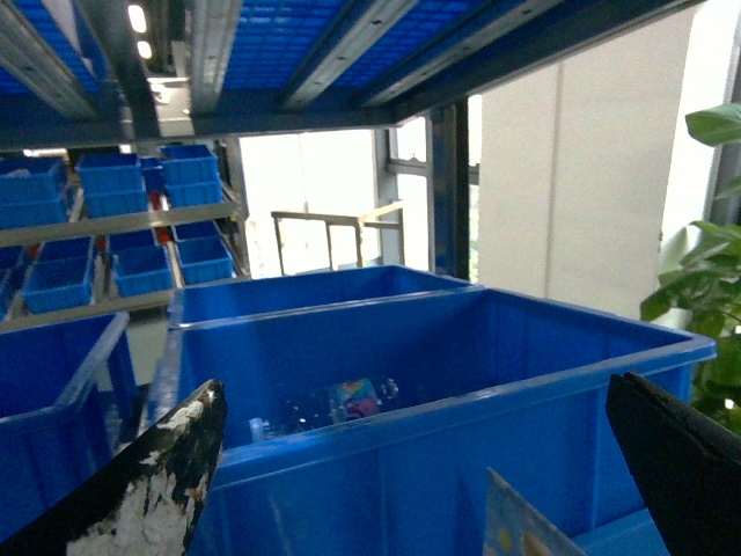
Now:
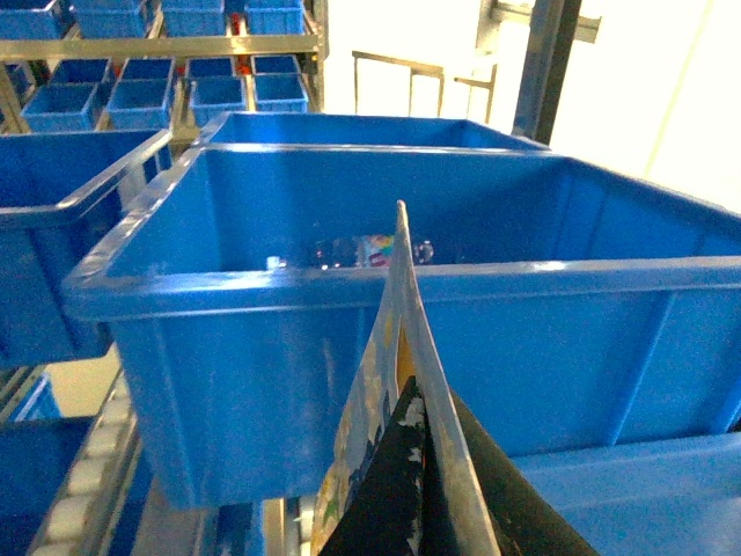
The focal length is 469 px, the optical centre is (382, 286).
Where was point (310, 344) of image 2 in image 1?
[345, 491]
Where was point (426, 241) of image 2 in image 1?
[390, 379]
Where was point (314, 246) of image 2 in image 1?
[291, 401]
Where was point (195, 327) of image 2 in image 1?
[251, 495]
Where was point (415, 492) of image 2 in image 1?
on the gripper
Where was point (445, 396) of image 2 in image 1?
on the gripper
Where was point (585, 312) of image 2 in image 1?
[546, 420]
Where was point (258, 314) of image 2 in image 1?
[302, 473]
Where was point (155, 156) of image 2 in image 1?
[120, 341]
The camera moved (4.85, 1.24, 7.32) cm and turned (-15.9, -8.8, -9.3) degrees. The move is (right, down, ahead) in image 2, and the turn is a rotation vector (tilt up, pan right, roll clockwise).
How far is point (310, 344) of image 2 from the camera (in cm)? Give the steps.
In image 1: (345, 491)
Lens distortion: small
With the camera's turn undone = (345, 491) rotated by (15.9, 8.8, 9.3) degrees = (397, 347)
Shift in x = 397 - 310 = 87 px
Pixels from centre = 397 - 382 = 15 px
Depth = (focal length × move right - pixels from centre × move ahead) / shift = (469 × 4.85 - 15 × 7.32) / 87 = (2274.65 - 109.8) / 87 = 2164.85 / 87 = 24.9 cm
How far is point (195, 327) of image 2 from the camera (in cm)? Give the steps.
In image 1: (251, 495)
Lens distortion: small
With the camera's turn undone = (251, 495) rotated by (15.9, 8.8, 9.3) degrees = (314, 334)
Shift in x = 314 - 195 = 119 px
Pixels from centre = 314 - 382 = -68 px
Depth = (focal length × move right - pixels from centre × move ahead) / shift = (469 × 4.85 - (-68) × 7.32) / 119 = (2274.65 - (-497.76)) / 119 = 2772.41 / 119 = 23.3 cm
